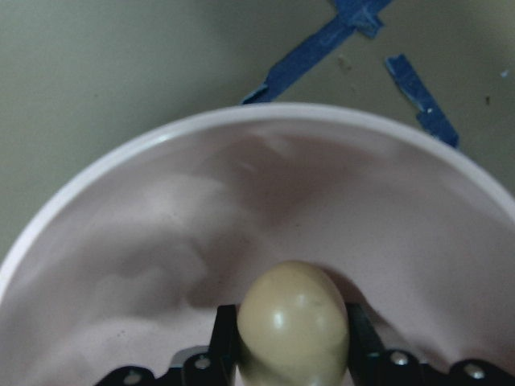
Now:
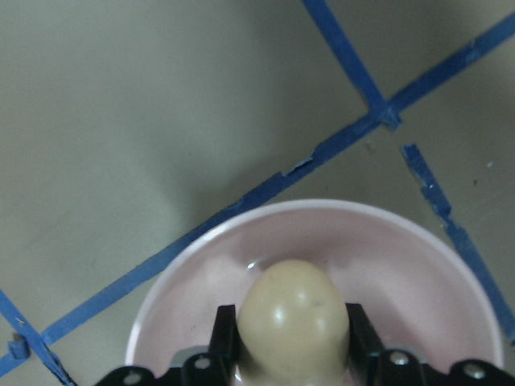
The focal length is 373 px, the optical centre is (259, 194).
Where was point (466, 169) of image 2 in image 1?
[474, 83]
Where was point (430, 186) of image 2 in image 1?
[429, 110]
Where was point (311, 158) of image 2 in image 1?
[265, 85]
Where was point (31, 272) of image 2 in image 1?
out of view
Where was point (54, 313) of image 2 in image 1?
out of view
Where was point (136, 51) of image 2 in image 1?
out of view
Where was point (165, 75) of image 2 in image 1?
out of view
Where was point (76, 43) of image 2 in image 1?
out of view
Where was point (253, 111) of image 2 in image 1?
[178, 26]
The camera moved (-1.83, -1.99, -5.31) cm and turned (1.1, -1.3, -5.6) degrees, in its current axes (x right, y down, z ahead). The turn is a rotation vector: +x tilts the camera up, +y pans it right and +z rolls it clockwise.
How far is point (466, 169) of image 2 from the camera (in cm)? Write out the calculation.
In image 1: (474, 83)
Lens distortion: small
Corrected for the turn = (474, 83) rotated by (-1.1, 1.3, 5.6) degrees = (494, 111)
Parallax in y = 111 - 169 = -58 px
Pixels from centre = 111 - 194 = -83 px
Depth = (focal length * move down - pixels from centre * move ahead) / parallax = (373 * (-1.99) - (-83) * (-5.31)) / (-58) = (-742.27 - 440.73) / (-58) = -1183 / (-58) = 20.4 cm
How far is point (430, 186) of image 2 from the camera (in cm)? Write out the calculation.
In image 1: (429, 110)
Lens distortion: small
Corrected for the turn = (429, 110) rotated by (-1.1, 1.3, 5.6) degrees = (446, 134)
Parallax in y = 134 - 186 = -52 px
Pixels from centre = 134 - 194 = -60 px
Depth = (focal length * move down - pixels from centre * move ahead) / parallax = (373 * (-1.99) - (-60) * (-5.31)) / (-52) = (-742.27 - 318.6) / (-52) = -1060.87 / (-52) = 20.4 cm
